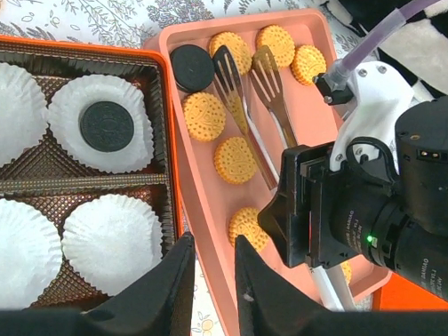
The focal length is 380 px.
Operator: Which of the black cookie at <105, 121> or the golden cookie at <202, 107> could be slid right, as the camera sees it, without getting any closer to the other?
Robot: the golden cookie
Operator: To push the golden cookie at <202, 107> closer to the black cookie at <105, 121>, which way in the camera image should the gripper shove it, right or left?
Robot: left
